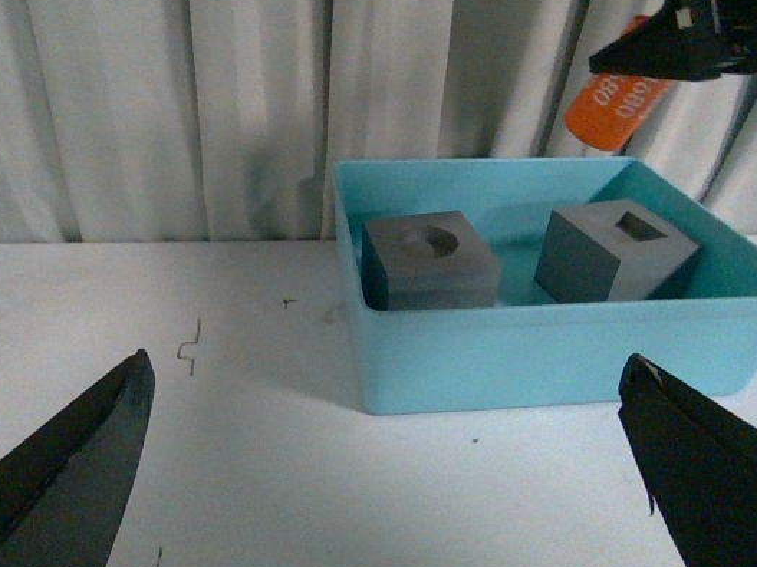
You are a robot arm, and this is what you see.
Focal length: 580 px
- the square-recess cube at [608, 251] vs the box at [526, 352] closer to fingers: The box
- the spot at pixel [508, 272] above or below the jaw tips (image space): Above
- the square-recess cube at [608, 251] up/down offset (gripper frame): 167 mm down
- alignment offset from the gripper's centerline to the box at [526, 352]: 131 mm right, 194 mm down
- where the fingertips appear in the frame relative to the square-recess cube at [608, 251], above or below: Below
